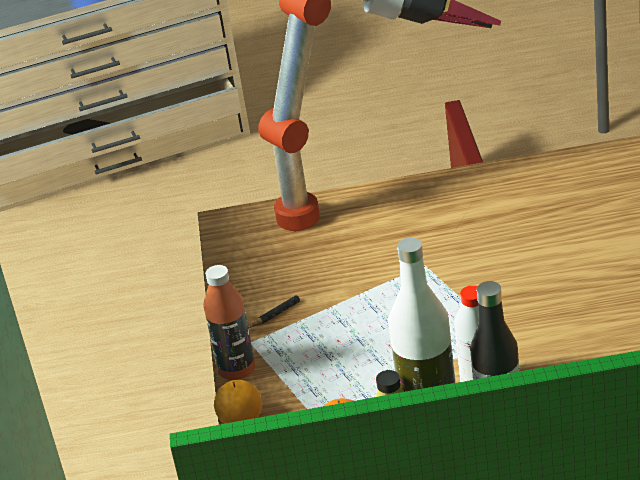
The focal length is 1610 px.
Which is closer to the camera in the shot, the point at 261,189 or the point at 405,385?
the point at 405,385

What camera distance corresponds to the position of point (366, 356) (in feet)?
7.41

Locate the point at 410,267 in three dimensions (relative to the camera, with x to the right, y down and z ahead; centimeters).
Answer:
(11.0, 3.3, 195.3)

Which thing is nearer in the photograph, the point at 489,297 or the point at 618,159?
the point at 489,297

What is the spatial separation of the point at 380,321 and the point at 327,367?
0.12m

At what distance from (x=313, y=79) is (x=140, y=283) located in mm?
939

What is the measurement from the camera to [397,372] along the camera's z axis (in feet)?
6.72

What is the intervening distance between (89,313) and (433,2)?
4.576 ft

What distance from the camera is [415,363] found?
6.602 feet

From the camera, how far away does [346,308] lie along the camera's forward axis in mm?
2353

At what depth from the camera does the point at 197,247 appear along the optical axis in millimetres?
3813

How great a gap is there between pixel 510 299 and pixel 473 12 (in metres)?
0.55

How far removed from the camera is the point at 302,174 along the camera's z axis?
249.3cm

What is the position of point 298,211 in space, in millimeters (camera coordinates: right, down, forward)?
(-34, -44, 2510)

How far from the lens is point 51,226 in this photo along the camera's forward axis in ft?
13.01

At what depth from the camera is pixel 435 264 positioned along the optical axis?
2412 mm

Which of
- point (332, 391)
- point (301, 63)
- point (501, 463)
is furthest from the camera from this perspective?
point (301, 63)
